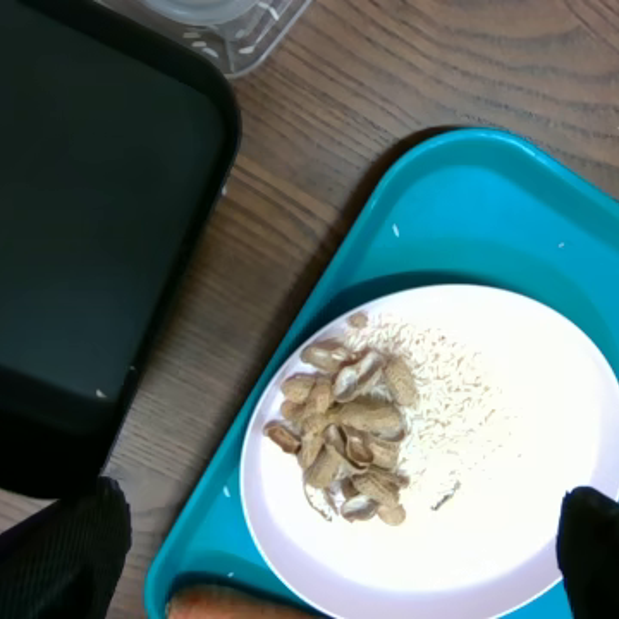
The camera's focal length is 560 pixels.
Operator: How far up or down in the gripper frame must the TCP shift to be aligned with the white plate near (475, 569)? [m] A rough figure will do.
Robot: 0.18 m down
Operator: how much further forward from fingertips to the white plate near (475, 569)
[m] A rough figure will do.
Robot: 0.14 m
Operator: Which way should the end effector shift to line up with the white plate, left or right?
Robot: right
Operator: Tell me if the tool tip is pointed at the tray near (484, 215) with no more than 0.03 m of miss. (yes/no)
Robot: no
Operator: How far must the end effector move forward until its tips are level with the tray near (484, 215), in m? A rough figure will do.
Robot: 0.17 m
